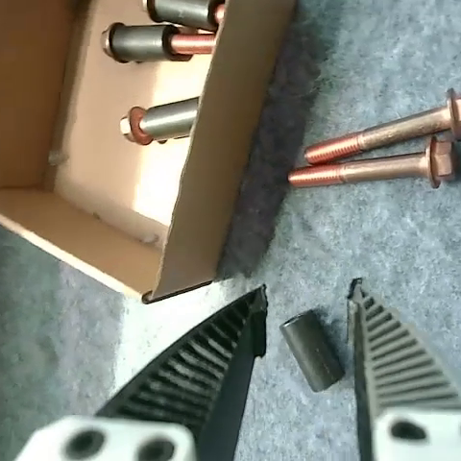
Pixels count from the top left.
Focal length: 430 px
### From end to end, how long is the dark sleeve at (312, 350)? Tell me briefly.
Roughly 35 mm at its longest.

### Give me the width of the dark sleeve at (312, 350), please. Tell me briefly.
About 18 mm across.

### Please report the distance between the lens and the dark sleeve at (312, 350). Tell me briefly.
I'd estimate 199 mm.

